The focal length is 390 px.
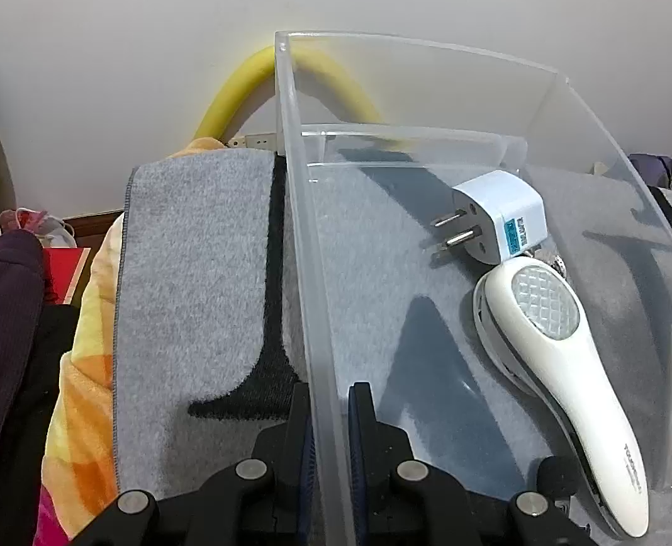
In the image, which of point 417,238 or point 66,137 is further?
point 66,137

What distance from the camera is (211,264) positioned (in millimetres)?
171

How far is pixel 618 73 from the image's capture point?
0.854 m

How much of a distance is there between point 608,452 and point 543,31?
1086 mm

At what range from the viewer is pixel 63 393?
0.222m

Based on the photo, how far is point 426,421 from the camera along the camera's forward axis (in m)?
0.143

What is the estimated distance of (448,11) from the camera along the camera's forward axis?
2.496 feet

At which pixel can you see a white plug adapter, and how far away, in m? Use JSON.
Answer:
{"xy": [498, 215], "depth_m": 0.146}

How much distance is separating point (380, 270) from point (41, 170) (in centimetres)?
124.5

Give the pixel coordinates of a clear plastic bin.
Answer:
[611,155]

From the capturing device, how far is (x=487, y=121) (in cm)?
20.0

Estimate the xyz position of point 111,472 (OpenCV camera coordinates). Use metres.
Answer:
(-0.155, 0.134, 0.206)

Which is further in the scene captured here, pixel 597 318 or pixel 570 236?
pixel 570 236

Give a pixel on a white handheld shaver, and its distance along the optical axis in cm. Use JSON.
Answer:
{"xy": [555, 369], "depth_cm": 12.6}

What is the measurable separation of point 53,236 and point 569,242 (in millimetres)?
1348

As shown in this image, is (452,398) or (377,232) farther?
(377,232)

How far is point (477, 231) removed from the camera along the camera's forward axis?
0.160 metres

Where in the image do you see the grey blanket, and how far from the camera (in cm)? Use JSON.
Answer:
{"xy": [196, 281], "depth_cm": 16.6}

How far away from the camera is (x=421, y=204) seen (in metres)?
0.202

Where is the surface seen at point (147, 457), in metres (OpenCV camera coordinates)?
(-0.076, 0.073, 0.129)

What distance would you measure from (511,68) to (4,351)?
38.1 centimetres
